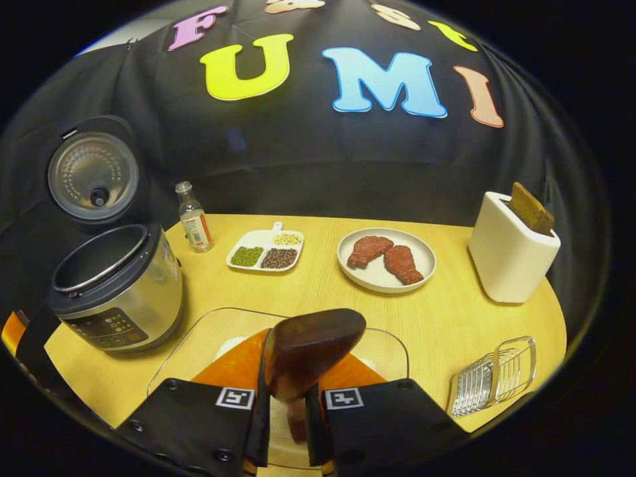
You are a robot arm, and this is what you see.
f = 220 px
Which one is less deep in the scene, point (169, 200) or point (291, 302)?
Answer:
point (291, 302)
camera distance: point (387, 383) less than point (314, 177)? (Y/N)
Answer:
Y
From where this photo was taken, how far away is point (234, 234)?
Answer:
57.4 centimetres
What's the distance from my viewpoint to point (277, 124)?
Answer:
52.5 centimetres
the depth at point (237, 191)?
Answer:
65.4 centimetres
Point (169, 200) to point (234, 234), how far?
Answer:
36.9 centimetres
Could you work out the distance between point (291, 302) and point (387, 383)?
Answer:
29.6 centimetres
